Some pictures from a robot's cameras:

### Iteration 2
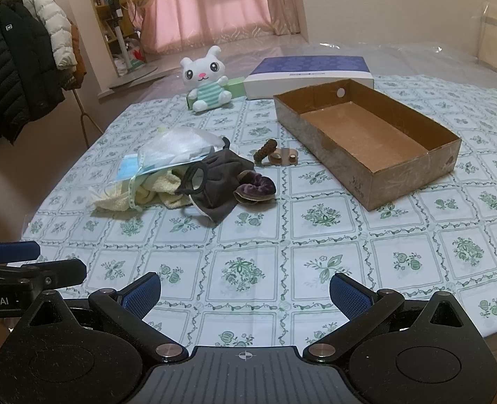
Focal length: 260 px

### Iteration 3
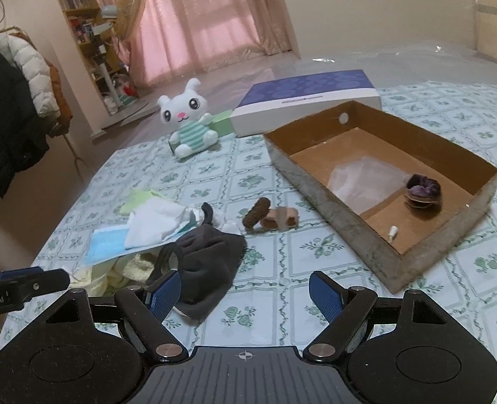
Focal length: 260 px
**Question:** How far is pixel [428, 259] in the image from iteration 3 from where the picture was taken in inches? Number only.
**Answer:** 8.7

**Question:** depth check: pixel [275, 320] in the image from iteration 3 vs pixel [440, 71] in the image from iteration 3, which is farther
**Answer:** pixel [440, 71] in the image from iteration 3


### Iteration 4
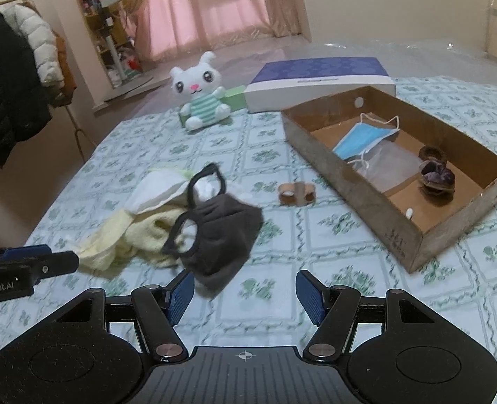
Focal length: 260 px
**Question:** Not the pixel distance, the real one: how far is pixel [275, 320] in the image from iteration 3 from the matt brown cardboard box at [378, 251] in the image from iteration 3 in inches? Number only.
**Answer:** 5.0

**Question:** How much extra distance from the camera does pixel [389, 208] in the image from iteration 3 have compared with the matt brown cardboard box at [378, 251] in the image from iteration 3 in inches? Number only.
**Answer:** 3.6

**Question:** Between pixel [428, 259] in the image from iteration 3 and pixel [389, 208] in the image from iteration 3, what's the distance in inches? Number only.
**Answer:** 4.4

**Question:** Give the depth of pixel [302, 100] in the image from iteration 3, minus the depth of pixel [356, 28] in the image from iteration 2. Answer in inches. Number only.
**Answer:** -23.2

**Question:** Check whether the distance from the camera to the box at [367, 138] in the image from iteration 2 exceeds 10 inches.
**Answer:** Yes

